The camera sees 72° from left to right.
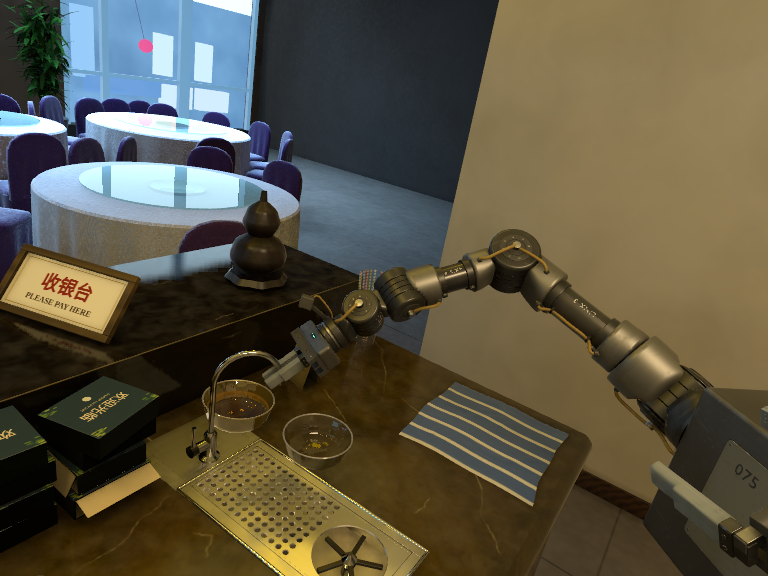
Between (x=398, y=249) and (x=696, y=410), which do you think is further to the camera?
(x=398, y=249)

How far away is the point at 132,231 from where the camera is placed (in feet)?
8.38

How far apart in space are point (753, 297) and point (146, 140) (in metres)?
4.78

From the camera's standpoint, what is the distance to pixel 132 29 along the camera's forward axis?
30.557ft

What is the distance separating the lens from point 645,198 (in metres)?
2.08

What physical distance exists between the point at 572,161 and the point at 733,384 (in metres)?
1.08

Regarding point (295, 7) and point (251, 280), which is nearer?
point (251, 280)

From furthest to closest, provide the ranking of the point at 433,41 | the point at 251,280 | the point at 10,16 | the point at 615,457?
the point at 433,41, the point at 10,16, the point at 615,457, the point at 251,280

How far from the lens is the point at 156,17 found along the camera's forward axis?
958.8cm

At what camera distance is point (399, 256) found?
5287mm

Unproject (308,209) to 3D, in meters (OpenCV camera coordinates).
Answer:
(-0.916, -0.952, 6.388)

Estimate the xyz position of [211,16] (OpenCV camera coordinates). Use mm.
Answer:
(-3429, -5397, 10473)

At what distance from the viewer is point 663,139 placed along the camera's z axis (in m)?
2.00

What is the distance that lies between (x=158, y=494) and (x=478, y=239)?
1915 millimetres

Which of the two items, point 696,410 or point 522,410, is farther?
point 522,410

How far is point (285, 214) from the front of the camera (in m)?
3.12

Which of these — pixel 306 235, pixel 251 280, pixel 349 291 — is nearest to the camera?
pixel 251 280

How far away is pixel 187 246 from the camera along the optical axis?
2.15m

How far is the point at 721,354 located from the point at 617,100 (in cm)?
106.8

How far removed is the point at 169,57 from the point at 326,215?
603.4cm

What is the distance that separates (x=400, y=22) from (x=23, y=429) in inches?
338.24

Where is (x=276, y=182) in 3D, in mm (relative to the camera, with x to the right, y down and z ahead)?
(-876, -860, 4294)

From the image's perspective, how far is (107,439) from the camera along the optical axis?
780 mm
